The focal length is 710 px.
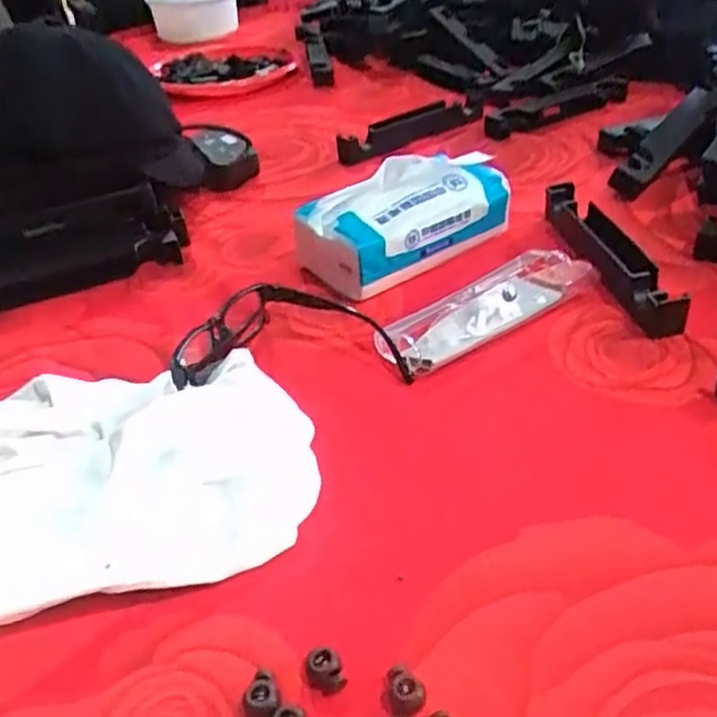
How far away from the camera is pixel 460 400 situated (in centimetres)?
42.9

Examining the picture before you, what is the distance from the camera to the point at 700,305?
490 millimetres

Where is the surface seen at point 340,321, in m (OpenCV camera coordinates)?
(-0.013, -0.027, 0.511)

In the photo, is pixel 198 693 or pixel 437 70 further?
pixel 437 70

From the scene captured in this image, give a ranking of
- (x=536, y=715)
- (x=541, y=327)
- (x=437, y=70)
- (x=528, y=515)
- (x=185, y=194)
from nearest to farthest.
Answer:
(x=536, y=715) → (x=528, y=515) → (x=541, y=327) → (x=185, y=194) → (x=437, y=70)

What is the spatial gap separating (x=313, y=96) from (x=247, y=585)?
72.2cm

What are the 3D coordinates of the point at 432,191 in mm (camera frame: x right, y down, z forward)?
(57, -128, 541)

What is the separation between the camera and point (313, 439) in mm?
404

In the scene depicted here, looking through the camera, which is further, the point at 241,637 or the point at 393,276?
the point at 393,276

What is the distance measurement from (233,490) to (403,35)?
31.08 inches

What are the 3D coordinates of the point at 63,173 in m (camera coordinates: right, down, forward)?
(-0.263, -0.165, 0.631)

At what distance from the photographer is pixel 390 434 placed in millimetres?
415

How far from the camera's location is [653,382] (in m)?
0.427

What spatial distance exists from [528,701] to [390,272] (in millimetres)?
320

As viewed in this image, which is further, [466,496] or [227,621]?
[466,496]

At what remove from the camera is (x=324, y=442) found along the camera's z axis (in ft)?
1.335

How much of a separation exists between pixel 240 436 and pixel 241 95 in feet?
2.322

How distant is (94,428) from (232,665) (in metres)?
0.172

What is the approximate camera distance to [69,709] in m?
0.303

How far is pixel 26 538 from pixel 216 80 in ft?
2.509

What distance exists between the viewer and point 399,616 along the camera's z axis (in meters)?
0.326

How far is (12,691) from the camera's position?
0.311 metres

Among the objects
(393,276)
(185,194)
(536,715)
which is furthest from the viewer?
(185,194)
